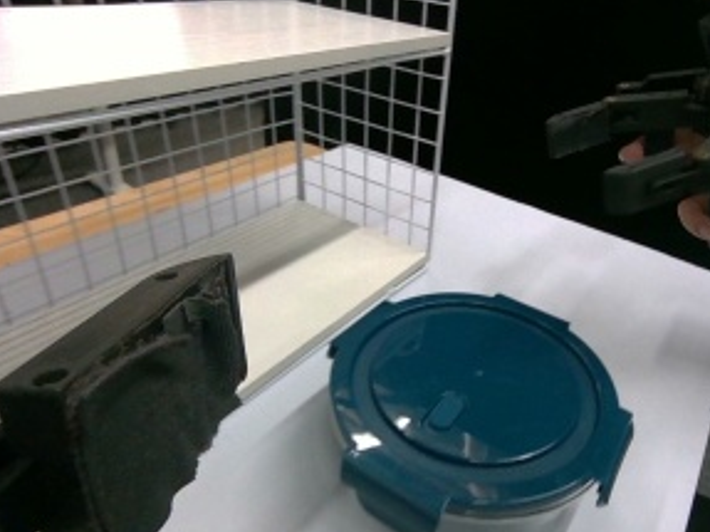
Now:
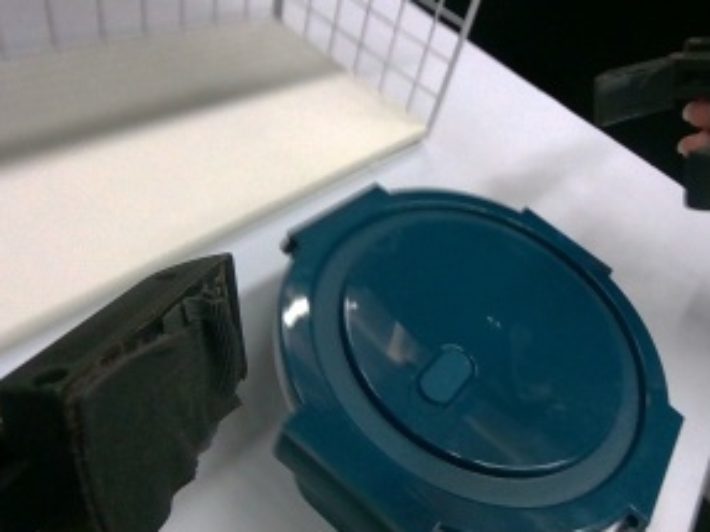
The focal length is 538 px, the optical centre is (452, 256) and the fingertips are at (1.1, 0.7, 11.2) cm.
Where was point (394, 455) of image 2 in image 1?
[416, 463]
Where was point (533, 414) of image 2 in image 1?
[513, 424]
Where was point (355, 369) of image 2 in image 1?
[384, 417]
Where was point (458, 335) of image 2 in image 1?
[453, 384]
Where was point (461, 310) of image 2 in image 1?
[453, 368]
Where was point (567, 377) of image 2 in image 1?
[537, 397]
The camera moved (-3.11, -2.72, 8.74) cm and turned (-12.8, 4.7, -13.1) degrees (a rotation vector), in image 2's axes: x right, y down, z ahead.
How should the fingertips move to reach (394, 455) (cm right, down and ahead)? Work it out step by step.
Match in image 1: (416, 463)
Lens distortion: small
Without the rotation = (416, 463) rotated by (12.8, -4.7, 13.1) degrees = (344, 319)
Parallax in y = 319 - 455 = -136 px
Pixels from centre = 319 - 256 = 63 px
Depth = (focal length * move down - pixels from centre * move ahead) / parallax = (538 * (-2.72) - 63 * 8.74) / (-136) = (-1463.36 - 550.62) / (-136) = -2013.98 / (-136) = 14.8 cm
Right of the camera = (x - centre x) * depth / focal length = (394 - 452) * 14.8 / 538 = -1.6 cm
Down from the camera = (y - centre y) * depth / focal length = (455 - 256) * 14.8 / 538 = 5.5 cm
Offset = (right, down, depth) - fingertips = (-1.6, 5.5, 14.8) - (1.1, 0.7, 11.2) = (-2.7, 4.8, 3.6) cm
If I closed now, would that point be between the fingertips? no
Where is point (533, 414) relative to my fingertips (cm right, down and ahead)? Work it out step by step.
Match in image 1: (513, 424)
Lens distortion: small
Without the rotation = (513, 424) rotated by (12.8, -4.7, 13.1) degrees = (443, 303)
Parallax in y = 303 - 414 = -111 px
Pixels from centre = 303 - 256 = 47 px
Depth = (focal length * move down - pixels from centre * move ahead) / parallax = (538 * (-2.72) - 47 * 8.74) / (-111) = (-1463.36 - 410.78) / (-111) = -1874.14 / (-111) = 16.9 cm
Right of the camera = (x - centre x) * depth / focal length = (533 - 452) * 16.9 / 538 = 2.5 cm
Down from the camera = (y - centre y) * depth / focal length = (414 - 256) * 16.9 / 538 = 5.0 cm
Offset = (right, down, depth) - fingertips = (2.5, 5.0, 16.9) - (1.1, 0.7, 11.2) = (1.4, 4.3, 5.7) cm
If I closed now, would that point be between the fingertips? no
